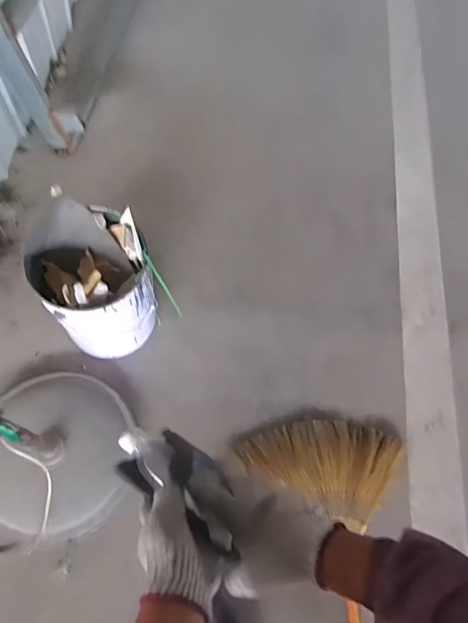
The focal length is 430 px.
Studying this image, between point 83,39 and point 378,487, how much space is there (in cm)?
240.8

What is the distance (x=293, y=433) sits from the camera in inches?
49.36

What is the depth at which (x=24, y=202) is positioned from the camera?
5.252 ft

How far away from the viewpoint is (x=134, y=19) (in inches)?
85.33

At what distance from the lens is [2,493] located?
1101 millimetres

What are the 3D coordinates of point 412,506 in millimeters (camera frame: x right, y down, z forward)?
(511, 558, 1222)

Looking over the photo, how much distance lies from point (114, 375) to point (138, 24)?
186.3 centimetres

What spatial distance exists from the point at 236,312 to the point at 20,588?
37.68 inches

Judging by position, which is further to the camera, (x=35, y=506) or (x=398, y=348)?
(x=398, y=348)

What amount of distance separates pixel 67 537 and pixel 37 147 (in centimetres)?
142.0

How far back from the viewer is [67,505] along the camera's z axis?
46.07 inches

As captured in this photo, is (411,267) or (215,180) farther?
(411,267)

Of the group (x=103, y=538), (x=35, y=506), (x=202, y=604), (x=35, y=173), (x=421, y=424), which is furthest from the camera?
(x=35, y=173)

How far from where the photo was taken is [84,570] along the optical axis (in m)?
1.15

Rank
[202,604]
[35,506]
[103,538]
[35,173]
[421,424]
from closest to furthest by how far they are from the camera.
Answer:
1. [202,604]
2. [35,506]
3. [103,538]
4. [421,424]
5. [35,173]

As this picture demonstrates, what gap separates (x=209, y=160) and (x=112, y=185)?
327 mm

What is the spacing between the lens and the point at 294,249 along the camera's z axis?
1.40 m

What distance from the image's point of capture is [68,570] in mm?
1132

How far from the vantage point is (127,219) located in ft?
3.67

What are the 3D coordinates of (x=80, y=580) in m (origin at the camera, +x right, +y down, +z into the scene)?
(-0.409, 0.719, 1.140)

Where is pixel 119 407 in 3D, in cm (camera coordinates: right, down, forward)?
(-33.5, 28.3, 125.2)

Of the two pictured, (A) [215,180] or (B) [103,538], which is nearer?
(B) [103,538]

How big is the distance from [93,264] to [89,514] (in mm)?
696
